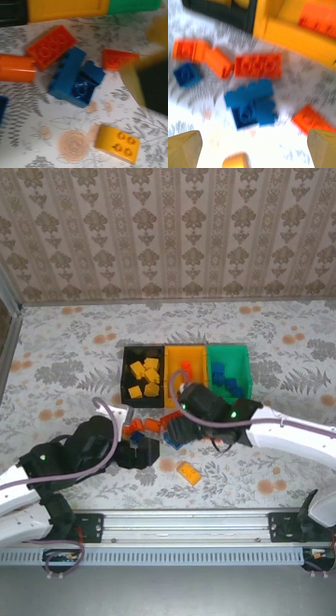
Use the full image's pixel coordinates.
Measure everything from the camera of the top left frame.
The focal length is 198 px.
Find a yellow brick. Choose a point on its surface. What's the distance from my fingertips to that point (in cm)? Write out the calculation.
Where the fingertips would meet: at (88, 162), depth ≈ 9.4 cm
Yellow brick: at (118, 143), depth ≈ 25.4 cm
Ahead = object depth − fingertip depth = 25.4 − 9.4 = 16.0 cm
Right of the fingertips ≈ 4.1 cm
Down from the fingertips ≈ 3.5 cm
Distance = √(ahead² + right² + down²) = √(16.0² + 4.1² + 3.5²) = 16.9 cm
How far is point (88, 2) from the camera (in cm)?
27.3
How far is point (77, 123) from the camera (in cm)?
26.1
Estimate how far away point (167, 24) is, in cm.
19.9
